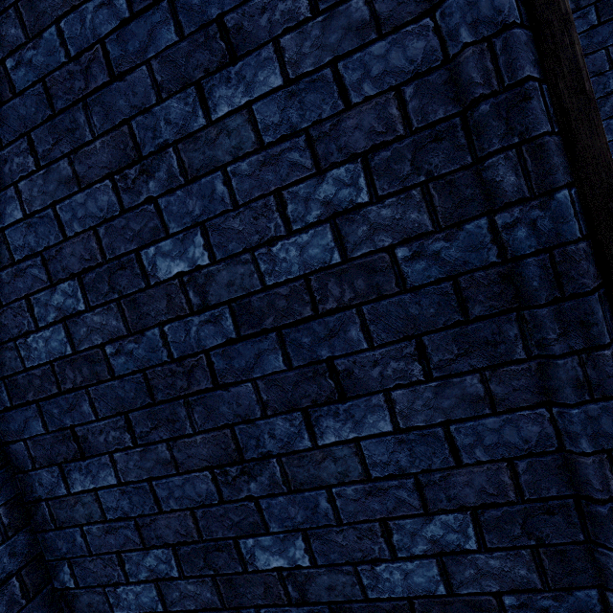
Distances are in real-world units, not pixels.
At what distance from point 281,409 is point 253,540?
706 mm

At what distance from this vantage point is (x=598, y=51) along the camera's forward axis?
2588 millimetres

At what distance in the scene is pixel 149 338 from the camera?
4.97ft

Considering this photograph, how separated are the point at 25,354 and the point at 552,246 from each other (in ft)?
8.36

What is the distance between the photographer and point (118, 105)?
55.7 inches

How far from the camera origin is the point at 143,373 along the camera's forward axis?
5.07ft

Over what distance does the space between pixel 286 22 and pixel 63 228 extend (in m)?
1.41

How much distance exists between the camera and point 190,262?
4.66 feet

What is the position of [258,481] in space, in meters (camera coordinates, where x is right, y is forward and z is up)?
(-0.23, 1.47, -0.84)

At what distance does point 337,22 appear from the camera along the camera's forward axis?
1174mm

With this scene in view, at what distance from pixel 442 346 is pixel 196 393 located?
3.74 ft

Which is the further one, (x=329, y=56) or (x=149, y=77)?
(x=149, y=77)

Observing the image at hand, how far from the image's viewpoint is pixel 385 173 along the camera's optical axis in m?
1.19

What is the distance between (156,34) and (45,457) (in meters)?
2.26

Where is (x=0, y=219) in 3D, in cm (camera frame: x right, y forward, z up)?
(-164, 164, 46)

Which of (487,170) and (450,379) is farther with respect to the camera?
(450,379)

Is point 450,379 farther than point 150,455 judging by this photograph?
No

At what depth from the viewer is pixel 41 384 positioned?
170 cm

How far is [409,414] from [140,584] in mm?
1792

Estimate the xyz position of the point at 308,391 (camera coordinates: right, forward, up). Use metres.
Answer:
(0.01, 1.36, -0.38)

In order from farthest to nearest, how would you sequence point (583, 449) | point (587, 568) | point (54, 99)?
point (54, 99)
point (587, 568)
point (583, 449)

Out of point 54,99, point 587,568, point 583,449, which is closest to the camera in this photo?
point 583,449

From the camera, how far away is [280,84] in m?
1.25
